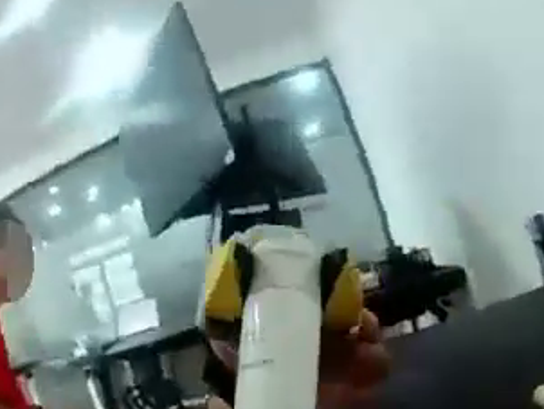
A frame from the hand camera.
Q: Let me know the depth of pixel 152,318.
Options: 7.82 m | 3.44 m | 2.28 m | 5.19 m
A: 2.28 m
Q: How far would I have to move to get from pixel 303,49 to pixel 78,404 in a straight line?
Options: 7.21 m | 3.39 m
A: 3.39 m
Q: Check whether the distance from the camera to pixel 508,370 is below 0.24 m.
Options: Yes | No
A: No
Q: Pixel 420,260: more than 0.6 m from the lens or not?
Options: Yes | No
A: Yes
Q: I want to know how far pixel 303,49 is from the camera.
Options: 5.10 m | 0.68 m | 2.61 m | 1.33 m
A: 2.61 m
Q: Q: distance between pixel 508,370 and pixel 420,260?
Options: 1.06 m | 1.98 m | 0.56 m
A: 1.06 m
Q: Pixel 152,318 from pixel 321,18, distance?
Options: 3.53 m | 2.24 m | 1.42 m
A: 2.24 m
